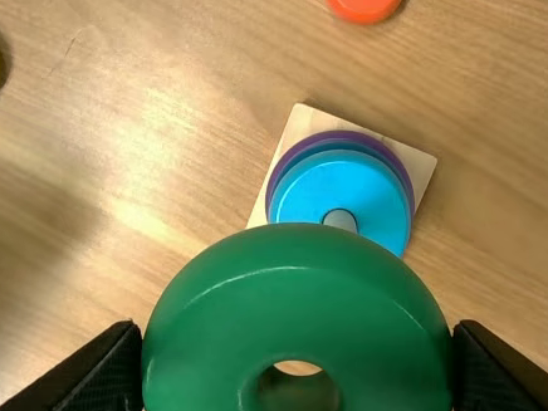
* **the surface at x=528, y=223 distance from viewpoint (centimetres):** 28
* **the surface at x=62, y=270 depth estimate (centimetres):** 32
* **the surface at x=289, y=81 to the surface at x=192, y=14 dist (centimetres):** 7
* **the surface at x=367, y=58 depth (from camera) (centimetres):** 27
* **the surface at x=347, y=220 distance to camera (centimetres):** 21
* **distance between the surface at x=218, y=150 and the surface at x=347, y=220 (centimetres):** 11
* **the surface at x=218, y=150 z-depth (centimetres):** 29
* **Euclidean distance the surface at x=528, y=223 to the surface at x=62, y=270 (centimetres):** 29
